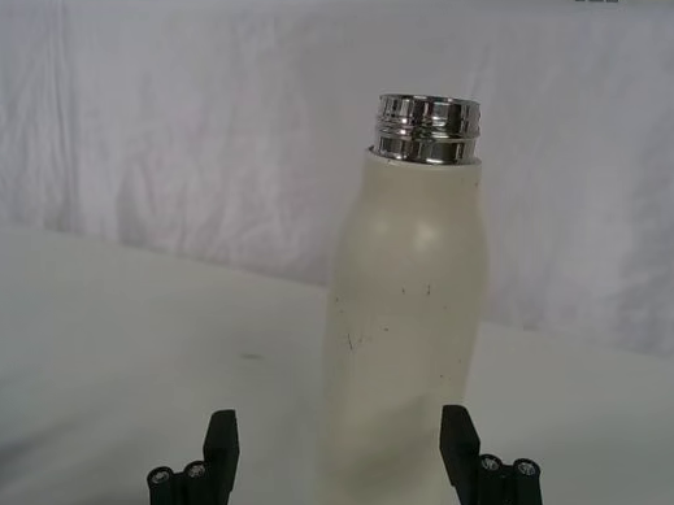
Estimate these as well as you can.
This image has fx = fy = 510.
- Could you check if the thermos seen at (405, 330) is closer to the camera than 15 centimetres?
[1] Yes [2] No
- 2
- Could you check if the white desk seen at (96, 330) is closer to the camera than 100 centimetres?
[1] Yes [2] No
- 1
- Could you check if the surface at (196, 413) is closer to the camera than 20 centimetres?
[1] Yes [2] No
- 2
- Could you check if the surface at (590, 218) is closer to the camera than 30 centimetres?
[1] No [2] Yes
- 1
